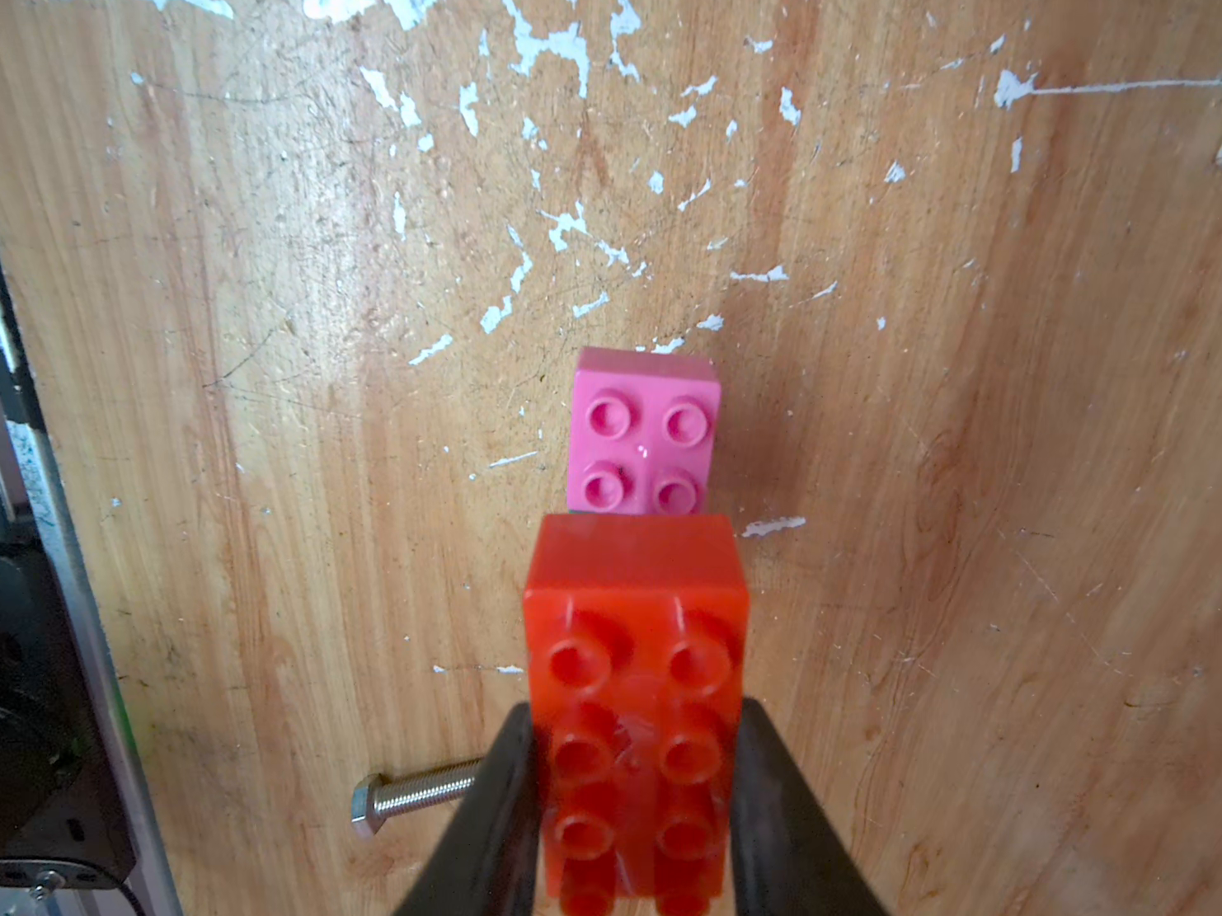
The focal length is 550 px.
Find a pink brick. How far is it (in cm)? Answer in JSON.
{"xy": [645, 401], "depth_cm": 11.8}
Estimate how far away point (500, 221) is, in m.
0.197
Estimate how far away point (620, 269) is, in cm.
20.5
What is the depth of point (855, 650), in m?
0.272
